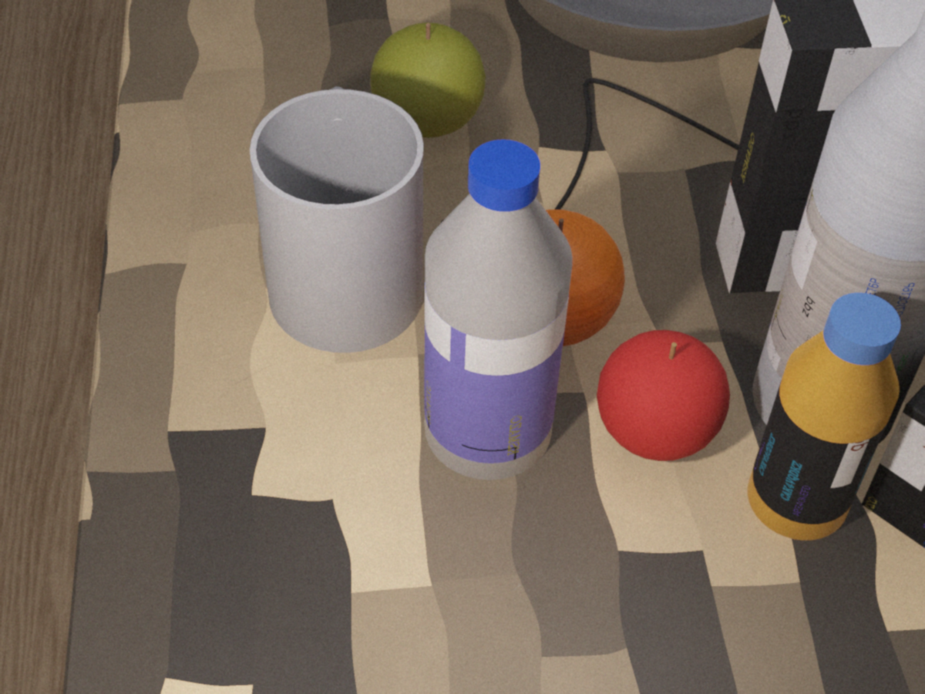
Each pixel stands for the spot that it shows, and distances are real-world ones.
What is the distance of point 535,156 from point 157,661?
0.288 metres

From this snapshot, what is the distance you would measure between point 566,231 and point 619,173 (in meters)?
0.140

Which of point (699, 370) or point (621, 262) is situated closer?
point (699, 370)

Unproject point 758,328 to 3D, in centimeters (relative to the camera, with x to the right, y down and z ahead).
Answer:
(16.4, -1.0, 78.7)

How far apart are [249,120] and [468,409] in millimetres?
300

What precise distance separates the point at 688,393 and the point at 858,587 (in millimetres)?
124

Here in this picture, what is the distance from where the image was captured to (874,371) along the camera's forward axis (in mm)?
616

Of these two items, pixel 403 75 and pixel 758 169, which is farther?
pixel 403 75

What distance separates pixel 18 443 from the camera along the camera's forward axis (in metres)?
1.576

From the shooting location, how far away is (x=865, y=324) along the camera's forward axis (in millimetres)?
607

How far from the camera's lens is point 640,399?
68.9 cm

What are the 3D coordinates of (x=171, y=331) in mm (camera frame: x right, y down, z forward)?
(-159, -9, 777)

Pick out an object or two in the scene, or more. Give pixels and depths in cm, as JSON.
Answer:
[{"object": "mug", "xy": [346, 249], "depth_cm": 70.6}]

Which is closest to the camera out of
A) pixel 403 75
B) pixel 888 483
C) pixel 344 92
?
pixel 888 483

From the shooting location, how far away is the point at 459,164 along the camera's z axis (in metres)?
0.863

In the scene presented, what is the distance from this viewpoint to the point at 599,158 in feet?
2.853

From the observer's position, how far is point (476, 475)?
718mm

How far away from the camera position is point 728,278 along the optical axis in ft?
2.635
